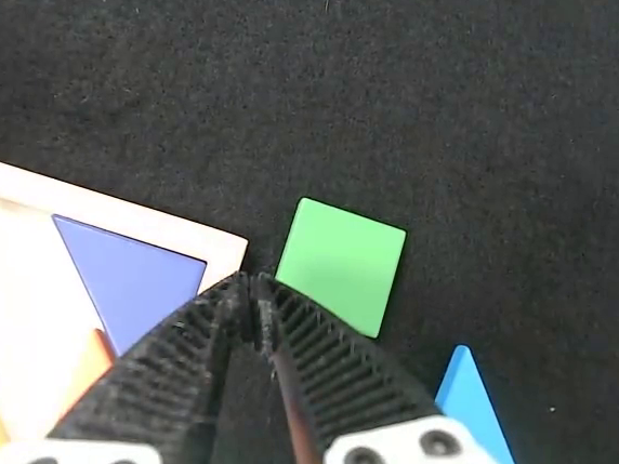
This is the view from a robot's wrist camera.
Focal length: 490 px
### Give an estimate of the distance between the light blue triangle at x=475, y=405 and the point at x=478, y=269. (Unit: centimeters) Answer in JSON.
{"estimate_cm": 4.3}

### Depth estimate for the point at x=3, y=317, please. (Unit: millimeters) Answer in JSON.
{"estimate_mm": 144}

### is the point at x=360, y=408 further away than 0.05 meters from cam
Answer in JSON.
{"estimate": true}

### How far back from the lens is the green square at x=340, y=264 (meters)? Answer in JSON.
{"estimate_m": 0.154}

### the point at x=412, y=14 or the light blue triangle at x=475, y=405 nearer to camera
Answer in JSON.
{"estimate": "light blue triangle at x=475, y=405"}

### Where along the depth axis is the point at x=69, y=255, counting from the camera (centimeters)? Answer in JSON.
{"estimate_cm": 14.9}

